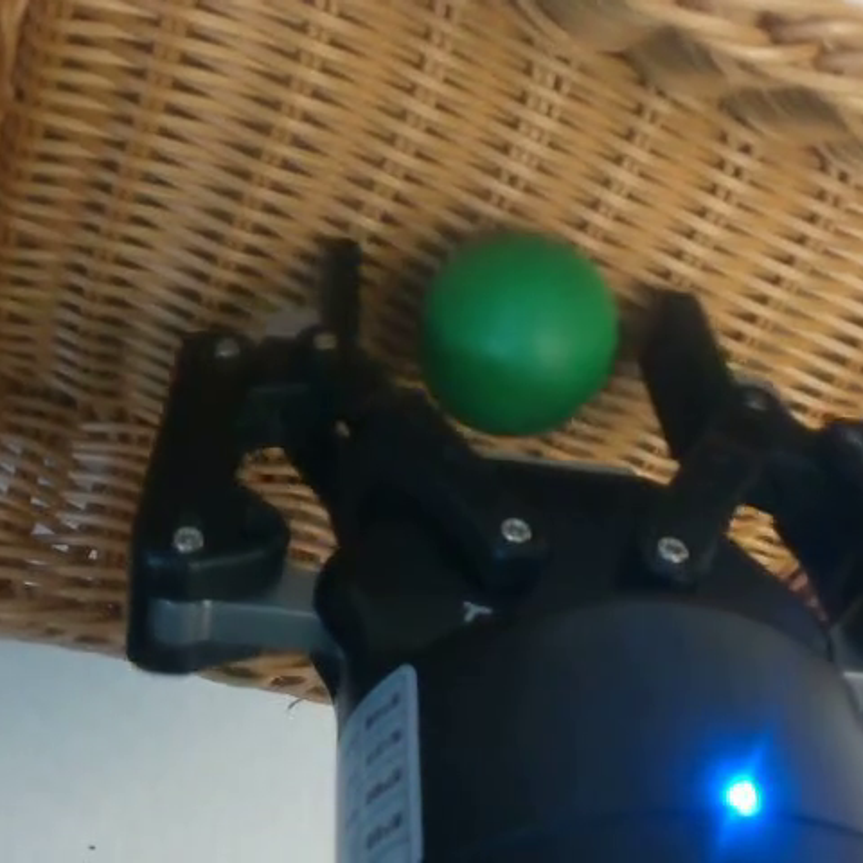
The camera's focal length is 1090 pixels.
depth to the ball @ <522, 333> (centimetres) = 22.5
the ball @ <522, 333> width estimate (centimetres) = 4.2
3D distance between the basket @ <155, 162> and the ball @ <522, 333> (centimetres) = 8.6
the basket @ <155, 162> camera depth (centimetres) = 23.3
